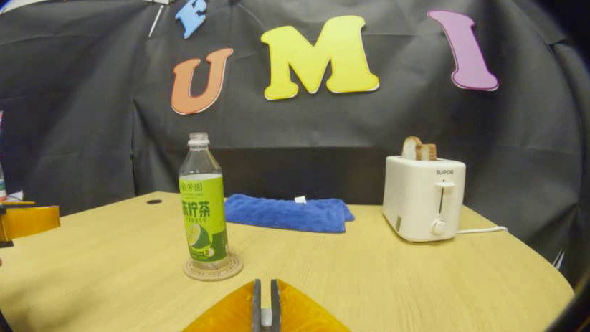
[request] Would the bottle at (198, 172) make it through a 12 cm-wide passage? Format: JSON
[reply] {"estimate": true}
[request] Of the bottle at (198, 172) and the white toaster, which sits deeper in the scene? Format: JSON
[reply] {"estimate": "white toaster"}
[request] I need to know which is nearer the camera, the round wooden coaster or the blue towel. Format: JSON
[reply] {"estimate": "round wooden coaster"}
